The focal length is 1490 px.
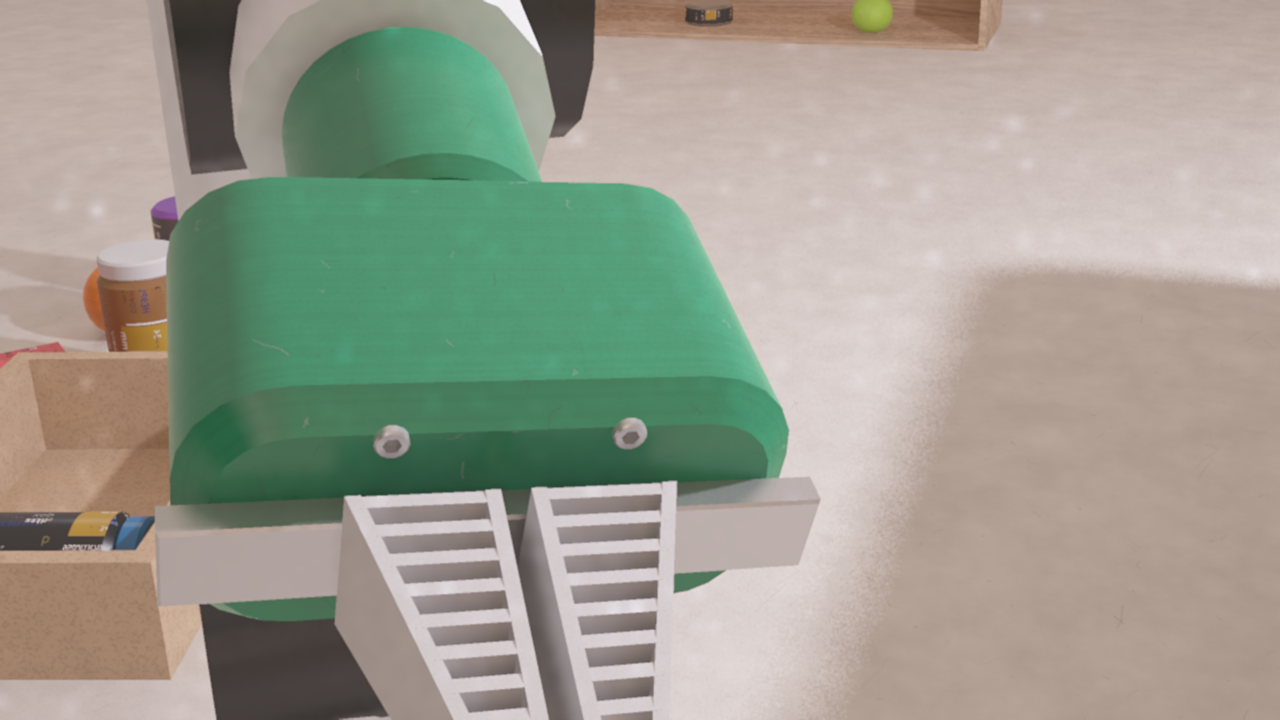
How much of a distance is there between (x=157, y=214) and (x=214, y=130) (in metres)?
0.969

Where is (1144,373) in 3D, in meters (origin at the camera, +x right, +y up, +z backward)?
(0.403, -0.011, -1.190)

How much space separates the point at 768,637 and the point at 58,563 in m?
0.393

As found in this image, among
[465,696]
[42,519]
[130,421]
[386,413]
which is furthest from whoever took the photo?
[130,421]

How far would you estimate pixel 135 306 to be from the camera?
45.31 inches

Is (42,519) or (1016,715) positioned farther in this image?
(42,519)

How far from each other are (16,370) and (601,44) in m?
1.618

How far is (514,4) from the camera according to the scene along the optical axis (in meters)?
0.313

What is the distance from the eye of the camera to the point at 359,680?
0.578 metres

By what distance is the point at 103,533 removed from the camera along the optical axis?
85.5 cm

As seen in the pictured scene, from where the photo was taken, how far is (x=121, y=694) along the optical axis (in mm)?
816

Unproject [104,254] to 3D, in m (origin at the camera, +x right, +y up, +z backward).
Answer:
(-0.418, 0.082, -1.164)

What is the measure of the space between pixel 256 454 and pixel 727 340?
0.238 feet

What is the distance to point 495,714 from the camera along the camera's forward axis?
0.596ft

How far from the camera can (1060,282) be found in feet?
4.562

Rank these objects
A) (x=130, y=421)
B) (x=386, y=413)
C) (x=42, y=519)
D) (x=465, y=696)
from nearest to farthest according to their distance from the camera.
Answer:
(x=465, y=696) < (x=386, y=413) < (x=42, y=519) < (x=130, y=421)

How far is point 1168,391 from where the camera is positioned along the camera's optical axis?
115.7cm

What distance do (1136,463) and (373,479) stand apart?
923 millimetres

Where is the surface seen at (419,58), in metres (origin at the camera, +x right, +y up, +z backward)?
(-0.041, 0.056, -0.279)

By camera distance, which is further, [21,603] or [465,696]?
[21,603]

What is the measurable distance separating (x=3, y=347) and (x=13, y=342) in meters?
0.012

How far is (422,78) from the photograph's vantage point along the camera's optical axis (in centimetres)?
27.3

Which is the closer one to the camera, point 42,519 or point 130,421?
point 42,519
